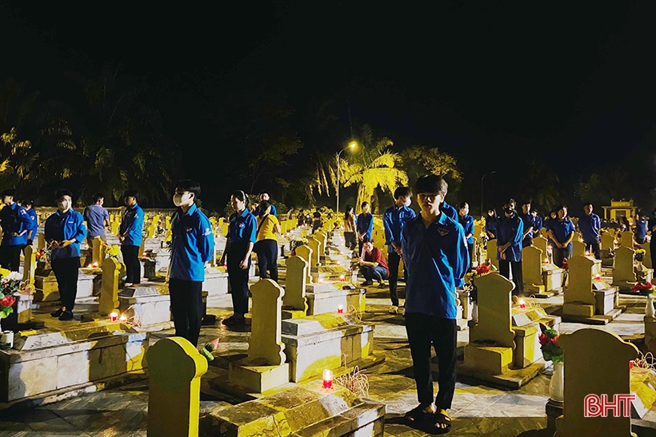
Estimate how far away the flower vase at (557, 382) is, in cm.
394.5
